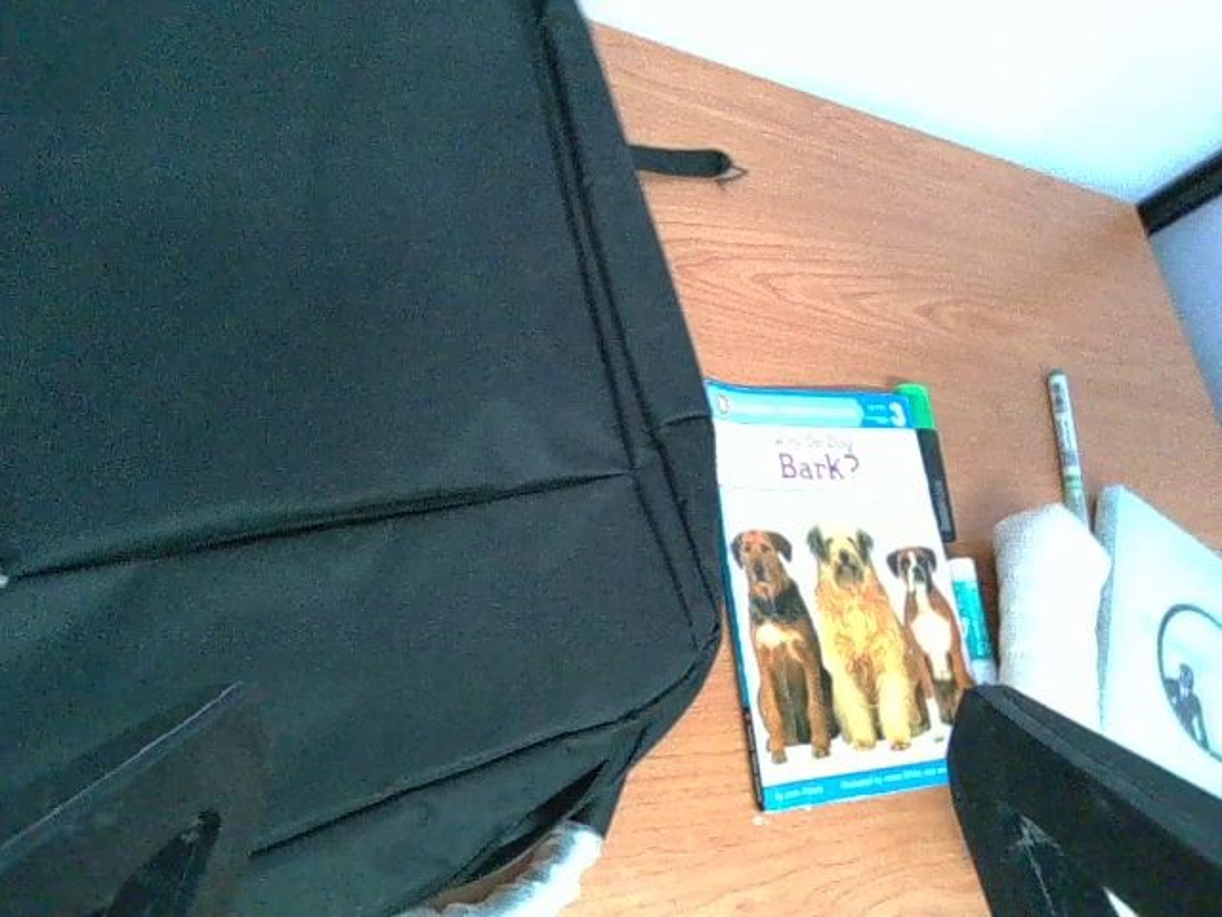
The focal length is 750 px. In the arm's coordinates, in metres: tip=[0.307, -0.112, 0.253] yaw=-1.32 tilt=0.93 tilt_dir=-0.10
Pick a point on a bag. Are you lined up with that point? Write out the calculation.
Bag: pixel (358, 447)
Going straight down, the gripper lands at: (374, 770)
Offset right in the picture ≈ -0.022 m
Offset up in the picture ≈ 0.117 m
Picture right, in the arm's axes = (cos(yaw), sin(yaw)) = (cos(-1.32), sin(-1.32)) = (0.248, -0.969)
Picture up, in the arm's axes = (-sin(yaw), cos(yaw)) = (0.969, 0.248)
Move = offset right × picture right + offset up × picture up = -0.022 × (0.248, -0.969) + 0.117 × (0.969, 0.248) = (0.108, 0.050) m
Goal = tip + move = (0.307, -0.112) + (0.108, 0.050) = (0.415, -0.062) m
Distance to move = √(0.108² + 0.050²) = 0.119 m
Lined up (within 0.02 m)? 0.119 ≥ 0.02, so no
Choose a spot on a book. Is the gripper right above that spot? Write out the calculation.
Book: pixel (846, 631)
Going straight down, the gripper lands at: (374, 770)
Offset right in the picture ≈ 0.249 m
Offset up in the picture ≈ 0.074 m
Picture right, in the arm's axes = (cos(yaw), sin(yaw)) = (cos(-1.32), sin(-1.32)) = (0.248, -0.969)
Picture up, in the arm's axes = (-sin(yaw), cos(yaw)) = (0.969, 0.248)
Move = offset right × picture right + offset up × picture up = 0.249 × (0.248, -0.969) + 0.074 × (0.969, 0.248) = (0.133, -0.223) m
Goal = tip + move = (0.307, -0.112) + (0.133, -0.223) = (0.440, -0.335) m
Distance to move = √(0.133² + (-0.223)²) = 0.260 m
Lined up (within 0.02 m)? 0.260 ≥ 0.02, so no
